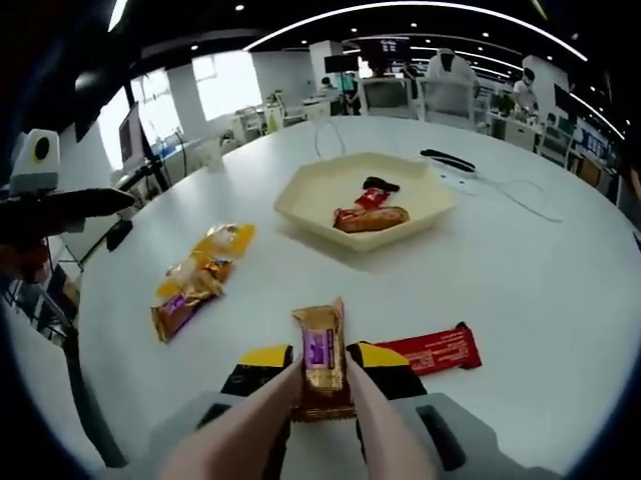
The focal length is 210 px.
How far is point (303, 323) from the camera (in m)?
0.13
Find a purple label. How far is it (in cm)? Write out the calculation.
Location: (318, 342)
Edges: (304, 349), (332, 349)
Size in the image = 332 − 304 = 28 px
Physical size ≈ 1.6 cm
Distance = focal length × physical size ÷ size in the image = 210 × 1.6 ÷ 28 = 12.0 cm
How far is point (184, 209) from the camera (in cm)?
35.3
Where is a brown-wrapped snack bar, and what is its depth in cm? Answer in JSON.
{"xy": [326, 399], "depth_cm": 8.6}
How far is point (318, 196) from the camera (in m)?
0.28
